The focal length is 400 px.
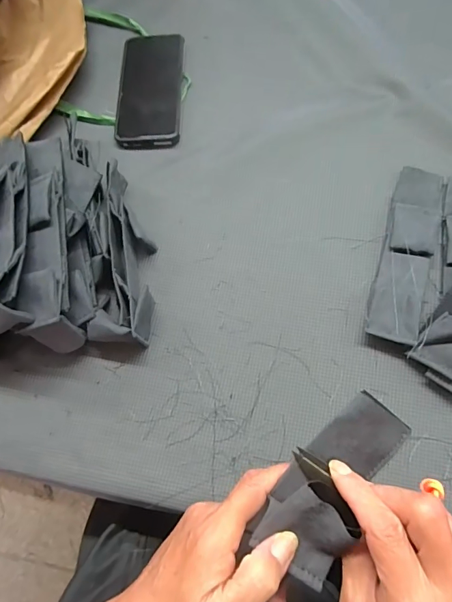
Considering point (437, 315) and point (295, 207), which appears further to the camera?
point (295, 207)

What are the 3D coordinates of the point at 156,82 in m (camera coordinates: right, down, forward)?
(-0.086, -0.271, 0.498)

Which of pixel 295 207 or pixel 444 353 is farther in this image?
pixel 295 207

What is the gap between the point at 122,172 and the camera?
46.6 cm

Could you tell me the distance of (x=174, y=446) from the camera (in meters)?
0.373

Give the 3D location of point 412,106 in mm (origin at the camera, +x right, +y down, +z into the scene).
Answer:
(220, -229, 474)

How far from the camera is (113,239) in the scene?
1.293ft

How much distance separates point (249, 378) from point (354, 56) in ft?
1.398

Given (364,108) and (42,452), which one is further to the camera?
(364,108)

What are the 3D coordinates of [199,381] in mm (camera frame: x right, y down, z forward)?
(-26, 78, 389)

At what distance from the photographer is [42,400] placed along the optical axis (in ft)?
1.298

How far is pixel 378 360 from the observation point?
0.384 meters

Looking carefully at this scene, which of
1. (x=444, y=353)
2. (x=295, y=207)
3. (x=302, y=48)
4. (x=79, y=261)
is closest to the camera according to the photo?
(x=444, y=353)

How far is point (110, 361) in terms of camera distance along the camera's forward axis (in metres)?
0.400

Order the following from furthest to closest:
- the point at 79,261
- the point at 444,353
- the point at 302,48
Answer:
the point at 302,48 → the point at 79,261 → the point at 444,353

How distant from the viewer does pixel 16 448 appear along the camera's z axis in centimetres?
38.1

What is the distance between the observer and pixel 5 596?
114.6 cm

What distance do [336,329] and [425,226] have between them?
0.138 meters

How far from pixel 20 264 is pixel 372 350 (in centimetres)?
33.1

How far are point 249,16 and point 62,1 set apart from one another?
24.6 centimetres

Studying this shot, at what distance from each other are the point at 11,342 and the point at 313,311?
0.308m

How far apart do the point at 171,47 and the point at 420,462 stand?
0.548 meters

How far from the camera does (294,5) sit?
0.546m
